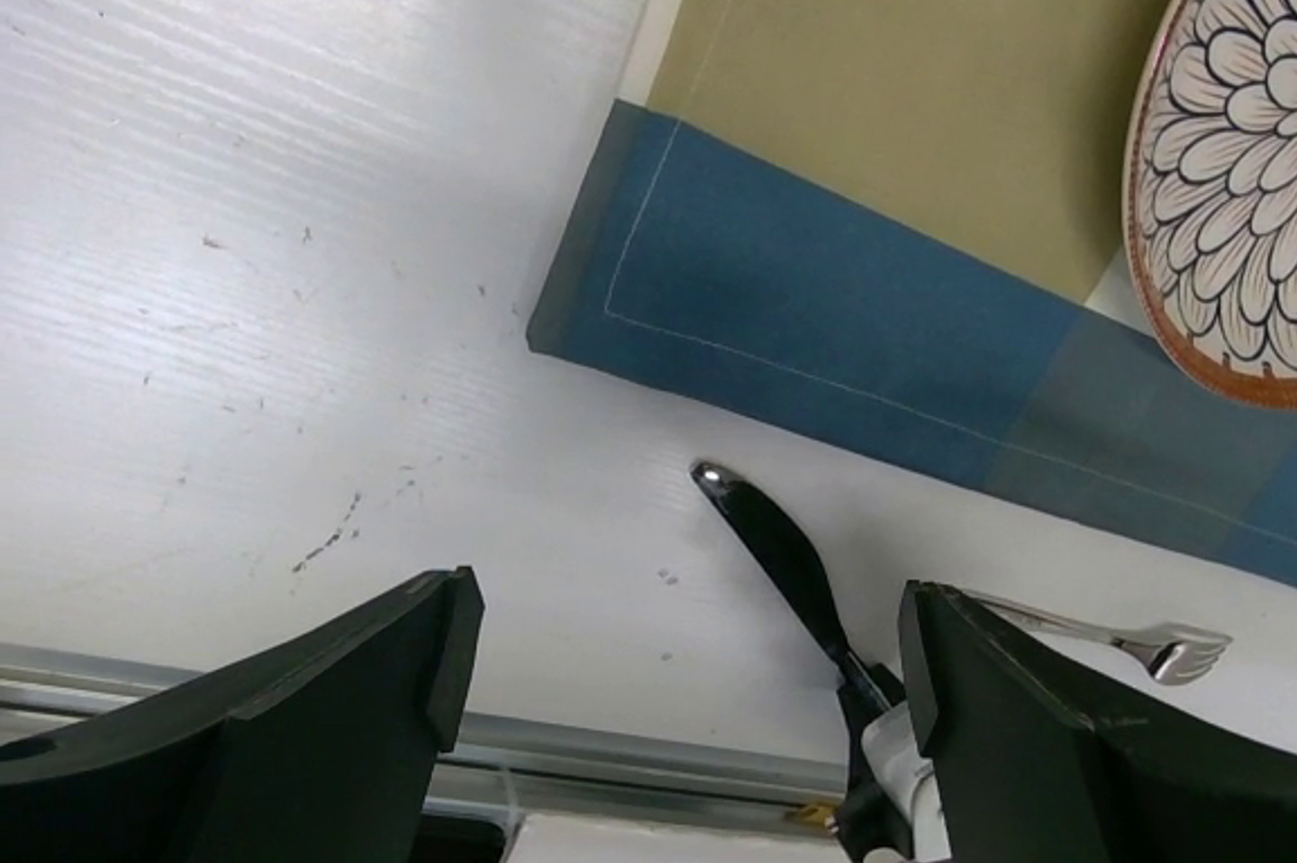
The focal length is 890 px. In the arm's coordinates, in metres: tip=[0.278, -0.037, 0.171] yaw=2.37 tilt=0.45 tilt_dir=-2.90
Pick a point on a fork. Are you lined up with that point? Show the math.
Fork: pixel (1176, 652)
Spot straight below the gripper: (584, 319)
Gap right in the image: about 0.275 m
Gap up in the image: about -0.187 m
Image right, in the arm's axes = (cos(yaw), sin(yaw)) = (cos(2.37), sin(2.37)) = (-0.717, 0.697)
Image up, in the arm's axes = (-sin(yaw), cos(yaw)) = (-0.697, -0.717)
Move = gap right * image right + gap up * image up = 0.275 * (-0.717, 0.697) + (-0.187) * (-0.697, -0.717) = (-0.067, 0.326) m
New position = tip + move = (0.278, -0.037) + (-0.067, 0.326) = (0.211, 0.289) m
Distance to move = sqrt((-0.067)^2 + 0.326^2) = 0.333 m
Lined up (within 0.02 m)? 0.333 >= 0.02, so no
